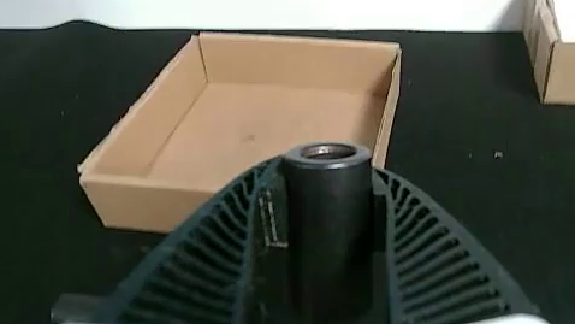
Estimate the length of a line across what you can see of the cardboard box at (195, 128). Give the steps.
Actual size ~ 20.3 cm
Endpoints: (83, 162), (400, 67)
Apparent size = sqrt((400 - 83)**2 + (162 - 67)**2) = 331 px
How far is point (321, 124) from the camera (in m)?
0.381
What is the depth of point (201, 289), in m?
0.089
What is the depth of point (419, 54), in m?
0.462
